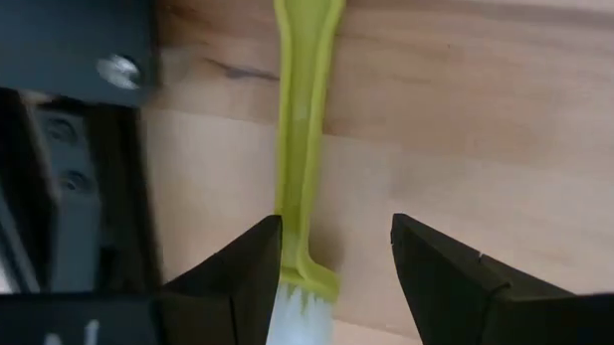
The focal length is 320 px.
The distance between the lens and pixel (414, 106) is 108mm.
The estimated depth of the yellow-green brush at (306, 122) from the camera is 112mm.
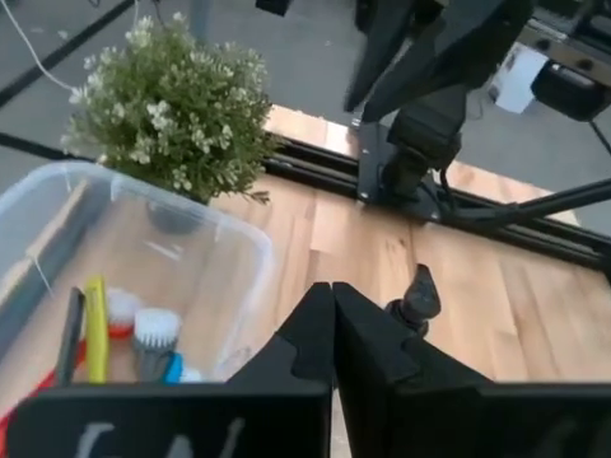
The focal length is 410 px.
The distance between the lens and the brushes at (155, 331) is 353mm.
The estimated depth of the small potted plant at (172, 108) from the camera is 343mm.
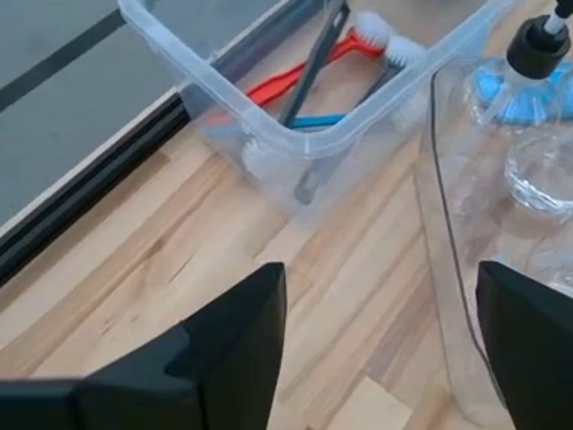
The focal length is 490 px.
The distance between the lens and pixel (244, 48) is 465mm.
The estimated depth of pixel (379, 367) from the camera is 350mm.
